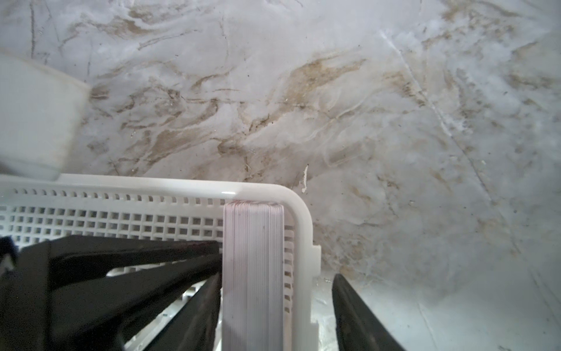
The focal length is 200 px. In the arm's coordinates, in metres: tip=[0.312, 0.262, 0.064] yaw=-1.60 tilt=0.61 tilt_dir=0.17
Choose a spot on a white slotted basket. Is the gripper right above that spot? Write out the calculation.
White slotted basket: pixel (104, 213)
Going straight down, the gripper lands at: (274, 286)
Offset right in the picture ≈ -0.124 m
Offset up in the picture ≈ 0.030 m
Picture right, in the arm's axes = (cos(yaw), sin(yaw)) = (cos(-1.60), sin(-1.60)) = (-0.029, -1.000)
Picture up, in the arm's axes = (-sin(yaw), cos(yaw)) = (1.000, -0.029)
Move = offset right × picture right + offset up × picture up = -0.124 × (-0.029, -1.000) + 0.030 × (1.000, -0.029) = (0.034, 0.123) m
New position = tip + move = (0.312, 0.262) + (0.034, 0.123) = (0.346, 0.385) m
Distance to move = √(0.034² + 0.123²) = 0.128 m
Lined up (within 0.02 m)? 0.128 ≥ 0.02, so no
